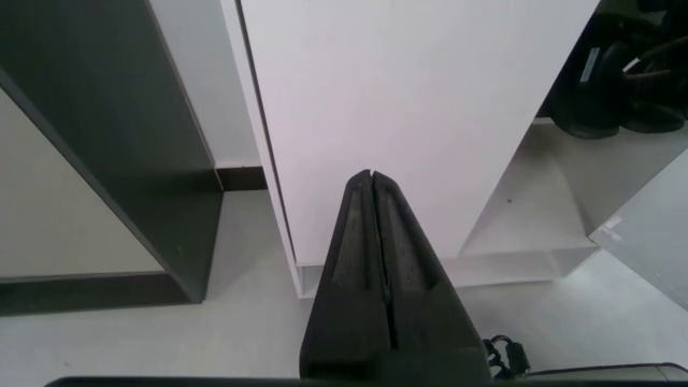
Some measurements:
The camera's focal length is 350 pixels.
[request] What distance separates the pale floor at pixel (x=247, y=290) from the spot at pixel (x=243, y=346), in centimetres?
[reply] 10.0 cm.
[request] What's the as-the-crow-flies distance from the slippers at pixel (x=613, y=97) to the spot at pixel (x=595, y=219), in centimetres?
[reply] 22.4 cm.
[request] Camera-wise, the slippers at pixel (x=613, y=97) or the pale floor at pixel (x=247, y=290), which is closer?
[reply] The slippers.
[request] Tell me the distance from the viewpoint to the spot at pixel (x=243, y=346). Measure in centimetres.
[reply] 61.4 cm.
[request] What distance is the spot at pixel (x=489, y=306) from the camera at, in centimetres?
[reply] 67.0 cm.
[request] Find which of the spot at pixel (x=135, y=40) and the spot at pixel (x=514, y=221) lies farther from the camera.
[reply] The spot at pixel (x=514, y=221).
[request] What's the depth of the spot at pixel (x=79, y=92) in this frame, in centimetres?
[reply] 34.8 cm.
